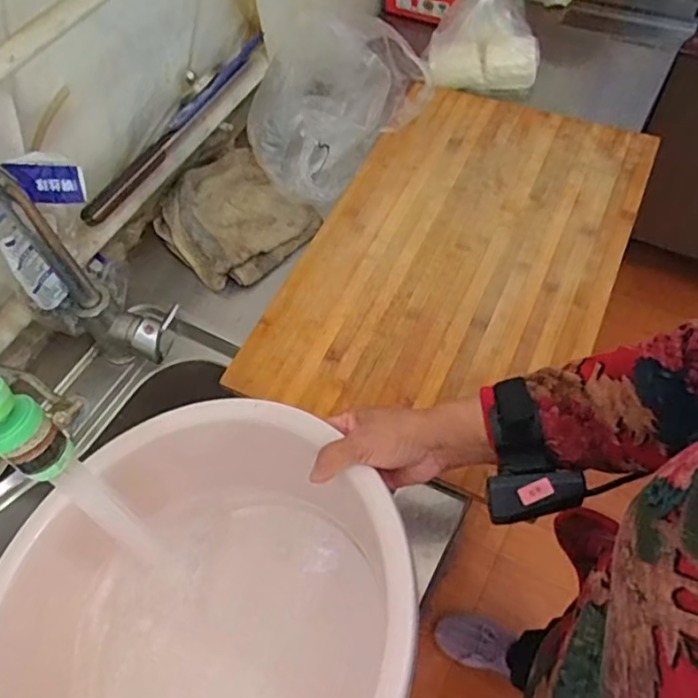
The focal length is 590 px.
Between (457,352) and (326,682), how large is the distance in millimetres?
343

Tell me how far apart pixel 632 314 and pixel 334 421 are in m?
1.402

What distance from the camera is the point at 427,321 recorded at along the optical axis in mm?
669

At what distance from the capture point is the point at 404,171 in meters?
0.810

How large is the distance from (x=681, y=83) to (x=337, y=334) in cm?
83.1

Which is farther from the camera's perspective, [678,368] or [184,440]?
[184,440]

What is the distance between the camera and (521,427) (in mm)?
425

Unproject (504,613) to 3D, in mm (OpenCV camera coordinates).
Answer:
(341, 579, 1297)

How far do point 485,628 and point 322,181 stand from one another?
95.0 cm

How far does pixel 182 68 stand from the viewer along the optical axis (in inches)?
30.48

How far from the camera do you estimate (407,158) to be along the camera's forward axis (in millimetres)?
820

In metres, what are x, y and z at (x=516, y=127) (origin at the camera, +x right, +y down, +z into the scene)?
(0.235, -0.309, 0.828)

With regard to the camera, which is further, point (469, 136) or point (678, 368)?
point (469, 136)

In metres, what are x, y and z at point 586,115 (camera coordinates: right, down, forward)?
(0.448, -0.440, 1.115)

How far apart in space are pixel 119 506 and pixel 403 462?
10.22 inches

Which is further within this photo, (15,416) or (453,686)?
(453,686)

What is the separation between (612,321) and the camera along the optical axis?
164.3 centimetres

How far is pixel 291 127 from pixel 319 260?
6.71 inches

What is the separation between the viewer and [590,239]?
0.719 m

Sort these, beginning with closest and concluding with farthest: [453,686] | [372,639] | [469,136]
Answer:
[372,639] < [469,136] < [453,686]

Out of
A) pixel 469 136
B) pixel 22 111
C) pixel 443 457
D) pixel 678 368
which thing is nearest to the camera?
pixel 678 368

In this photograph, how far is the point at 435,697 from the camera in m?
1.194

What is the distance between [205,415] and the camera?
0.543 m
